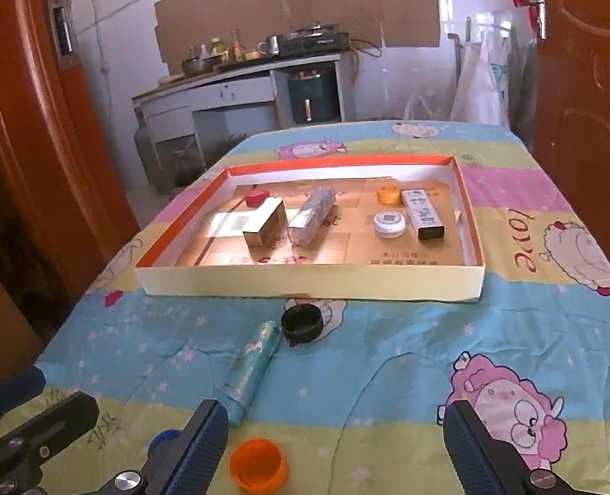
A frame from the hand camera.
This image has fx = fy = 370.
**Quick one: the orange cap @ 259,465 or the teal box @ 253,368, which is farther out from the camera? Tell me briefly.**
It would be the teal box.

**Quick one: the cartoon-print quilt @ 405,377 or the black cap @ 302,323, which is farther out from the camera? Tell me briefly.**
It would be the black cap.

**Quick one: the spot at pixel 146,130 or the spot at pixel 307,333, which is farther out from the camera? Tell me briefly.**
It would be the spot at pixel 146,130.

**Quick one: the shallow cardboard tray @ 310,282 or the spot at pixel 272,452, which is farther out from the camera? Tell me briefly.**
It would be the shallow cardboard tray @ 310,282.

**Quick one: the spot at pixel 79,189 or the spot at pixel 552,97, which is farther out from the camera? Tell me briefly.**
It would be the spot at pixel 552,97.

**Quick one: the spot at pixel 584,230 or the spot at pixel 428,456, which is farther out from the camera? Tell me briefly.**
It would be the spot at pixel 584,230.

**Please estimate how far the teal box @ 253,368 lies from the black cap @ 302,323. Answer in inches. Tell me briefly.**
About 2.1 inches.

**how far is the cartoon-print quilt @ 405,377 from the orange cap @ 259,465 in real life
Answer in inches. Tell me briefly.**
About 4.0 inches, straight-line.

